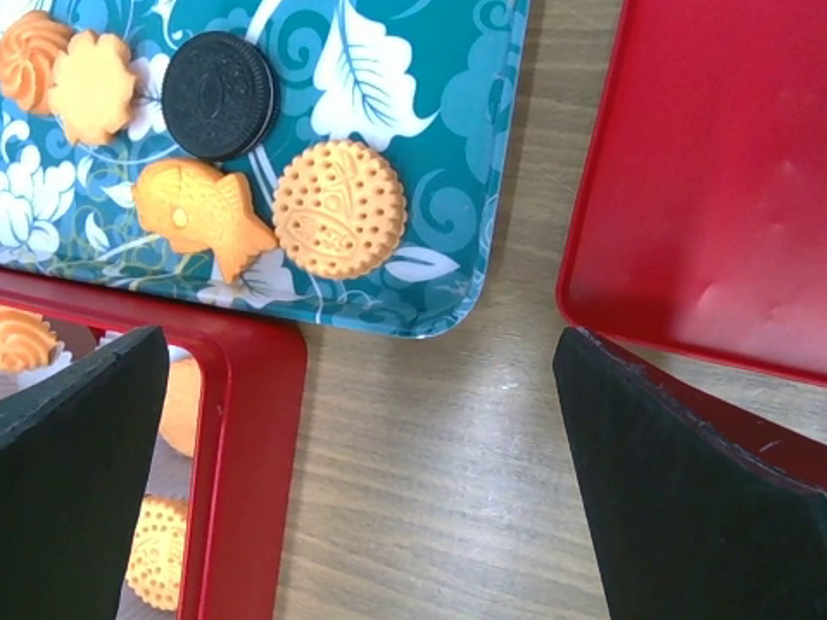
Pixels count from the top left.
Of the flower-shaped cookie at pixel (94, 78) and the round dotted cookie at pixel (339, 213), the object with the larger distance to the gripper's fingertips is the flower-shaped cookie.
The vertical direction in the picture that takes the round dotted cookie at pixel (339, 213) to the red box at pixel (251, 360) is down.
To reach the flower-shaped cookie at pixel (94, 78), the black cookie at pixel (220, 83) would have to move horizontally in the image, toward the left.
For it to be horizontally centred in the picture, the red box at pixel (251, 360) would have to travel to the right.
